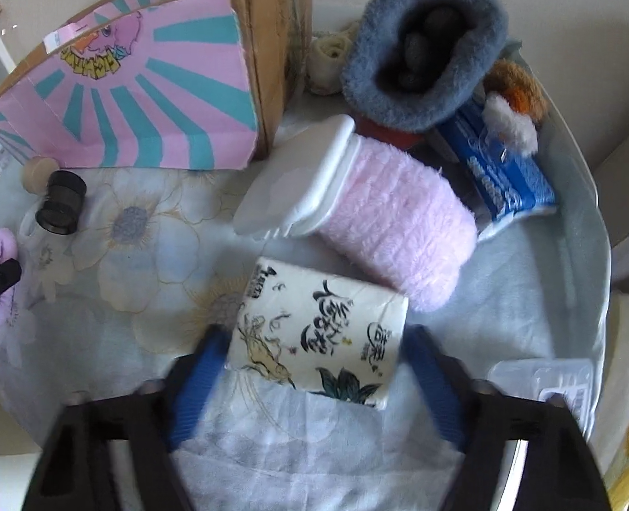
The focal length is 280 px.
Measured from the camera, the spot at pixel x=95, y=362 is 0.11 m away.
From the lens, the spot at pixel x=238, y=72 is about 0.10 m away.
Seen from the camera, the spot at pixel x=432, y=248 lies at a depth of 0.10 m.
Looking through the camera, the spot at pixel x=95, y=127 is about 0.13 m away.
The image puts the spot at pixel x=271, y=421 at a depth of 0.11 m.
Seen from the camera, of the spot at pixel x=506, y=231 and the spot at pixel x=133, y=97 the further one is the spot at pixel x=506, y=231.
